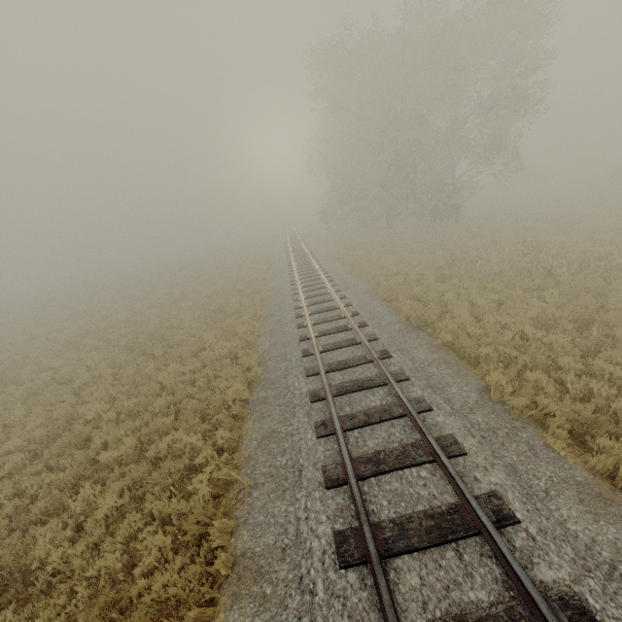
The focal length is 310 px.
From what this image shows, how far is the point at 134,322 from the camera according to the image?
19.5 m

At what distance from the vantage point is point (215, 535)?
17.0 feet

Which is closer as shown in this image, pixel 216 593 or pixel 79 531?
pixel 216 593

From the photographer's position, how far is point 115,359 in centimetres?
1417

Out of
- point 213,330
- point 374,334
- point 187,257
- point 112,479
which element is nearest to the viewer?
point 112,479

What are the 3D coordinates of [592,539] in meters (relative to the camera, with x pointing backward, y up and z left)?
(-3.97, -2.92, -3.59)

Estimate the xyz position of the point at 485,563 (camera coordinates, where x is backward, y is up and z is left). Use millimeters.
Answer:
(-3844, -3117, -2156)

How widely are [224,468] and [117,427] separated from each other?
183 inches

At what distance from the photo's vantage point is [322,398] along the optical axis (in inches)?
297

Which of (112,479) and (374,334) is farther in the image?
(374,334)

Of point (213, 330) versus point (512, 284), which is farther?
point (213, 330)

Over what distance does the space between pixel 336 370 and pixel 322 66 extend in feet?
96.8

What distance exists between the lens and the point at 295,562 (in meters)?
4.43

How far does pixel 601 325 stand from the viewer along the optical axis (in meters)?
8.76

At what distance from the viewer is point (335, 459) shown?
19.1ft

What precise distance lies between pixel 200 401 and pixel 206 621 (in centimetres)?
581

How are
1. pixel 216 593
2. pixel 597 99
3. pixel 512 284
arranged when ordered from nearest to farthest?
pixel 216 593, pixel 512 284, pixel 597 99

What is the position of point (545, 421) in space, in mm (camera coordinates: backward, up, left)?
(-6305, -2236, -4758)

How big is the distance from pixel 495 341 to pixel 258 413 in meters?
7.16

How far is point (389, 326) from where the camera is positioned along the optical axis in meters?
11.1

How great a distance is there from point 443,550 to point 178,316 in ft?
58.8

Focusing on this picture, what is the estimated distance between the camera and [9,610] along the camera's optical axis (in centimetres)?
493
